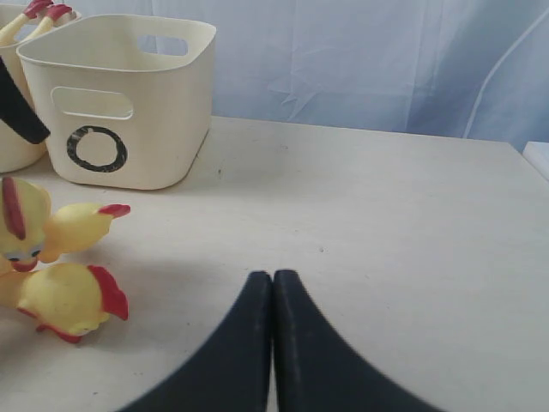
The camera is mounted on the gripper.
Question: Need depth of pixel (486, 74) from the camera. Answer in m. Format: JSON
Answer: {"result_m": 0.738}

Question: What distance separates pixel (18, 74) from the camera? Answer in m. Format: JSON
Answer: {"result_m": 0.449}

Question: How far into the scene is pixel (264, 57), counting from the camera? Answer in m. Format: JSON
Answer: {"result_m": 0.761}

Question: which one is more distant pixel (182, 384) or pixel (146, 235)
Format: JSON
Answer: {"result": "pixel (146, 235)"}

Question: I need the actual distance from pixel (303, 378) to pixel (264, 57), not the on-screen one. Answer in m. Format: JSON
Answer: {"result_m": 0.742}

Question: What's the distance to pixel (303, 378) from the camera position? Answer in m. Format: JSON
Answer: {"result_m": 0.067}

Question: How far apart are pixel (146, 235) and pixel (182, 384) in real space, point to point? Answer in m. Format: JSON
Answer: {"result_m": 0.379}

